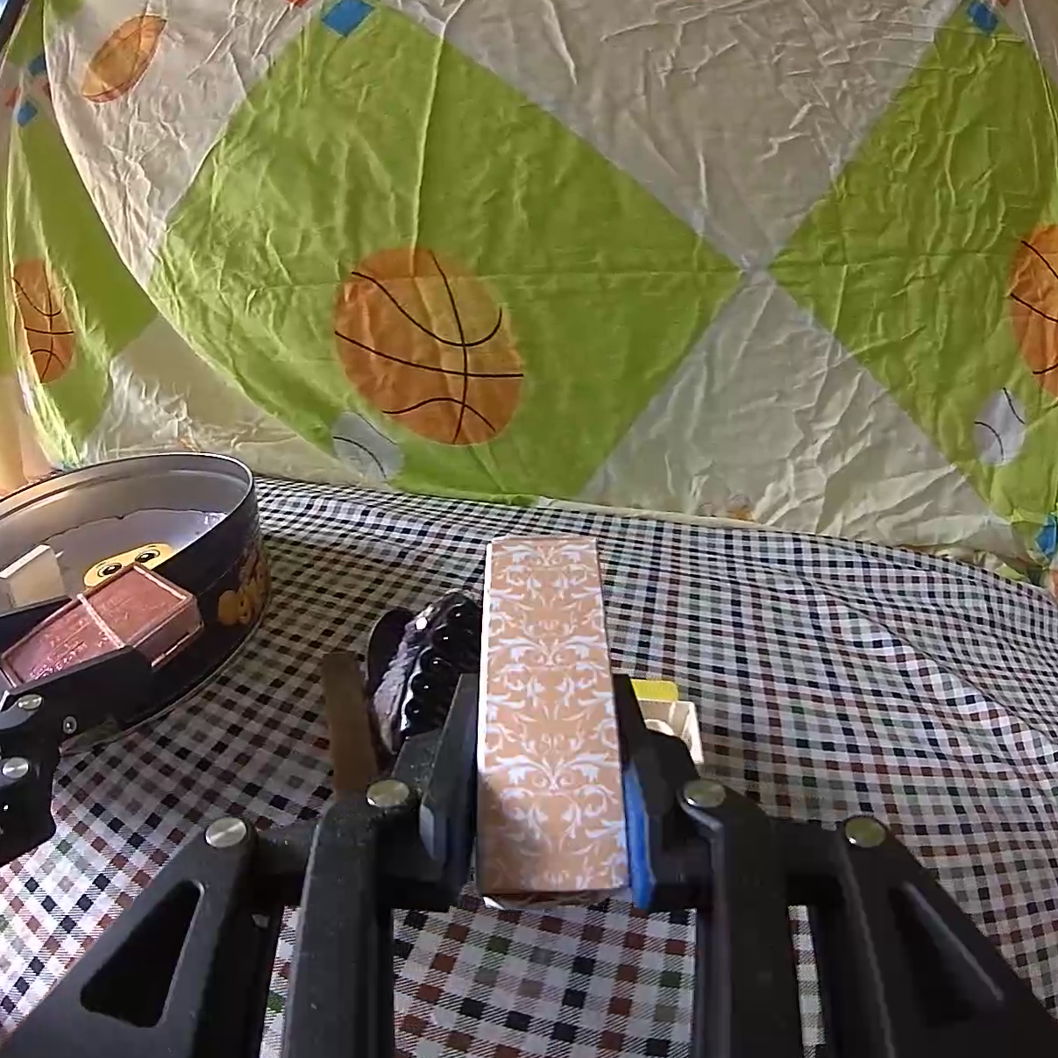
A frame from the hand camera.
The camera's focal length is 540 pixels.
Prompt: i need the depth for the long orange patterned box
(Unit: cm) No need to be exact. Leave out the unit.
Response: 10

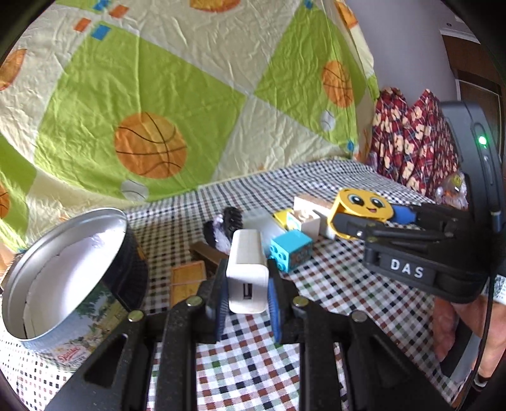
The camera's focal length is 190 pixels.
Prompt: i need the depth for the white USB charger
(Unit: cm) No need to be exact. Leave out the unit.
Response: 10

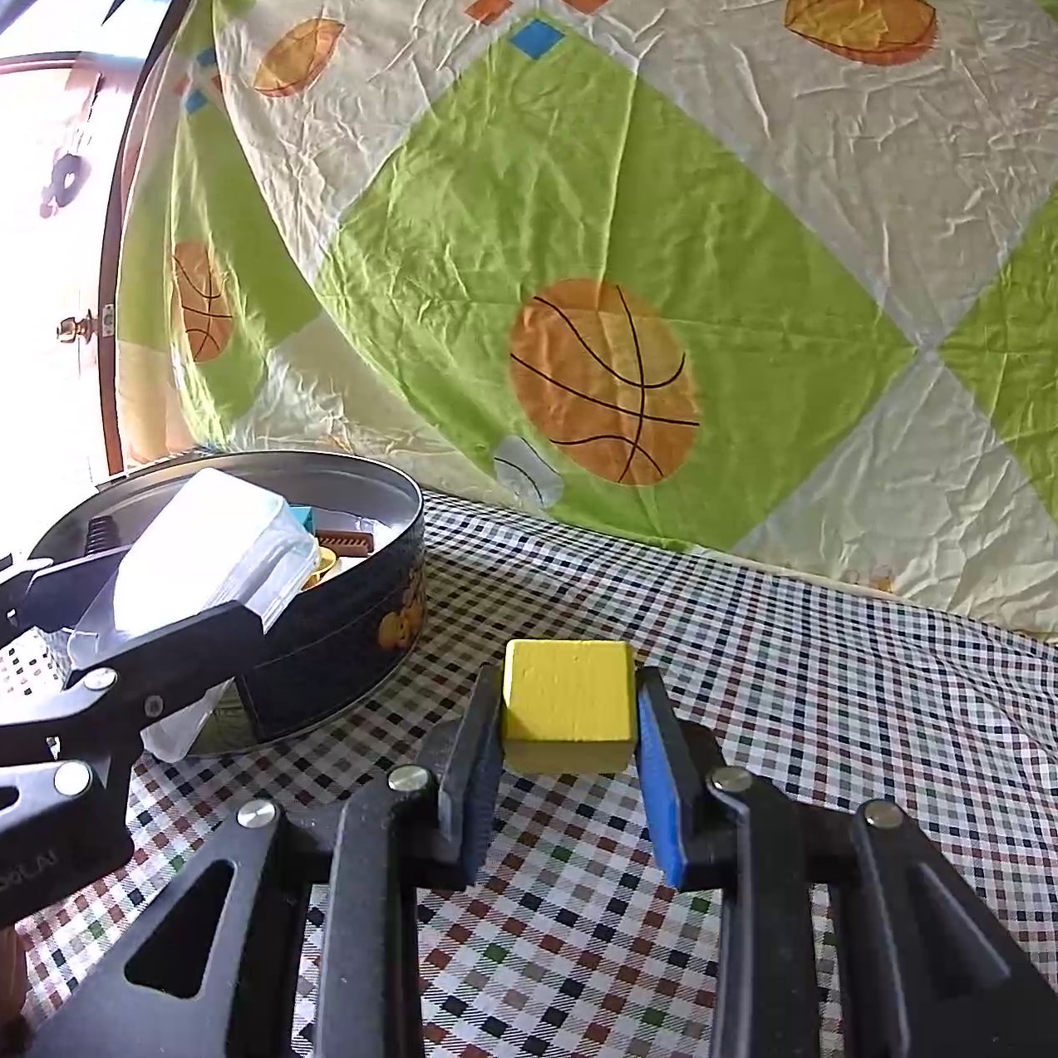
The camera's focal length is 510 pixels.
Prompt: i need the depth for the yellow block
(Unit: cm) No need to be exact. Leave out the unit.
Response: 11

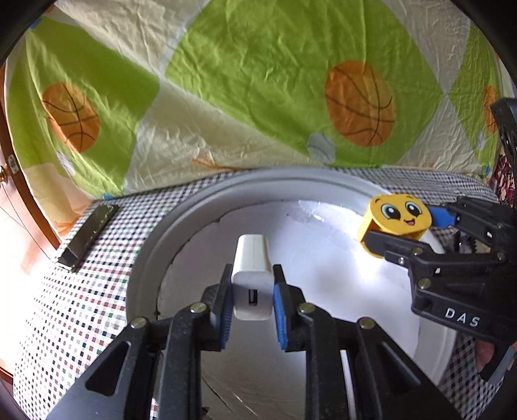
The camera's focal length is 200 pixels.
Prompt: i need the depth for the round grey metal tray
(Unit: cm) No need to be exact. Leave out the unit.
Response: 21

